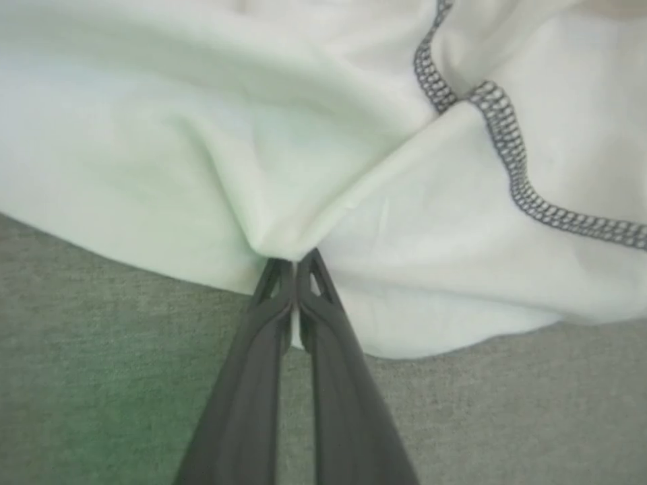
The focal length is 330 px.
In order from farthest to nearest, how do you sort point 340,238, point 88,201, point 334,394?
point 340,238 > point 88,201 > point 334,394

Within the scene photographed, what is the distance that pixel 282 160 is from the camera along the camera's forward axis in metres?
0.103

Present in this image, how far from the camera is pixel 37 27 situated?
7.2cm

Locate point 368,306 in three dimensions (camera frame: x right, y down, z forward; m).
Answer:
(0.015, 0.022, 0.119)

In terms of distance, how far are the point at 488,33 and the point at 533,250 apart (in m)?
0.082

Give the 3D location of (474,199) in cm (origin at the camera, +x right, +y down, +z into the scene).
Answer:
(5.5, -1.6, 12.7)

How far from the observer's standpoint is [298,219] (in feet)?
0.339

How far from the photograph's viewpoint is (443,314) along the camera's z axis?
13.1 cm

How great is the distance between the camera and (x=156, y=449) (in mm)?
97

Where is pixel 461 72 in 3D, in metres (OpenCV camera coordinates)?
(0.047, -0.059, 0.117)

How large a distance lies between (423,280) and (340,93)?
70 mm

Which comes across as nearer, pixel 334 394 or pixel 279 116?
pixel 334 394

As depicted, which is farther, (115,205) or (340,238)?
(340,238)

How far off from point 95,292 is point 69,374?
25mm

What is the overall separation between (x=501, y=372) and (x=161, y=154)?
14.6cm

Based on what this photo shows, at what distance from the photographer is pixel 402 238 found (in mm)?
119

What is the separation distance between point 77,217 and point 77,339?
1.37 inches

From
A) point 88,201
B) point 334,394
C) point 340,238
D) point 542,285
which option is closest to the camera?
point 334,394

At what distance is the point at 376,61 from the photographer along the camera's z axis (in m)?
0.108

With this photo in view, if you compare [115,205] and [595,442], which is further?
[595,442]

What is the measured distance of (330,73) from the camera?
0.097 meters

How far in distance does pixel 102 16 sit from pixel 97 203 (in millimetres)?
49

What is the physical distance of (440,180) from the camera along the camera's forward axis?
4.73 inches
